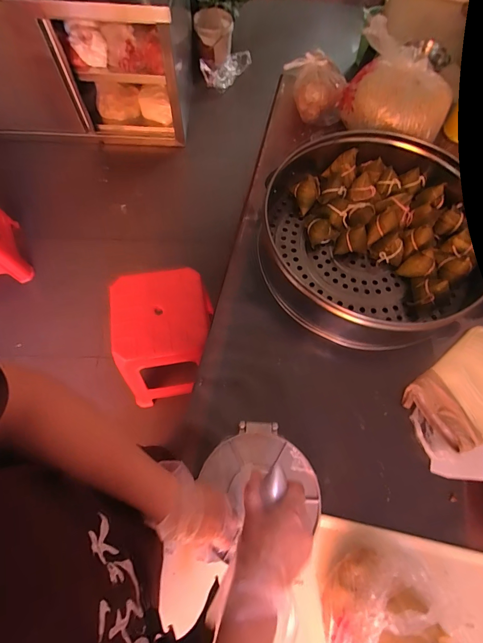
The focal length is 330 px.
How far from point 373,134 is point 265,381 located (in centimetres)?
57.8

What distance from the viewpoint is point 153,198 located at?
179.6 cm

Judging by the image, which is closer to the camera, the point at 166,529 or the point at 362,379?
the point at 166,529

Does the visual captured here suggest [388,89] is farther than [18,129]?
No

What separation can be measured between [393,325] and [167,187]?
1579 millimetres

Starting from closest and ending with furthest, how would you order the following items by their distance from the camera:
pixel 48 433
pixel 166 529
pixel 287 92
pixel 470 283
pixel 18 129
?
pixel 48 433 < pixel 166 529 < pixel 470 283 < pixel 287 92 < pixel 18 129

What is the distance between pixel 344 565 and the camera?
0.473m

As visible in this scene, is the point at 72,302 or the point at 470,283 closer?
the point at 470,283

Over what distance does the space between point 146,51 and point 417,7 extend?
3.590 ft

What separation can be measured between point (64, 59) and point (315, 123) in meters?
1.447

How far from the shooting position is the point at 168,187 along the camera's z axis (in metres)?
1.780

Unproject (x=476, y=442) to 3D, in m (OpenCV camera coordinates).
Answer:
(0.390, 0.201, 0.546)

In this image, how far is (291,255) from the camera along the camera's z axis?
0.711 m

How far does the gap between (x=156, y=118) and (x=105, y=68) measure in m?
0.337

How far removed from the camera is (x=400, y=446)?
575mm

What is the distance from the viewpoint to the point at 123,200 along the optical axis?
5.819 ft

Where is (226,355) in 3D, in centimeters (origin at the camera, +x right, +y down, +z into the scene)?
(-2.7, 6.3, 61.3)

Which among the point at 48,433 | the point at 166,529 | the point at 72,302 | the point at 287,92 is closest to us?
the point at 48,433

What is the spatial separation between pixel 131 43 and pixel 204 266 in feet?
3.366

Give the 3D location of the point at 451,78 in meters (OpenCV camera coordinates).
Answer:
(0.577, -0.667, 0.902)

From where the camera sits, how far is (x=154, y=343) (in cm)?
96.1

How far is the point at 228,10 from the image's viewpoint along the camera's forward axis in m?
1.852

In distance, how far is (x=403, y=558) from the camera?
469 millimetres
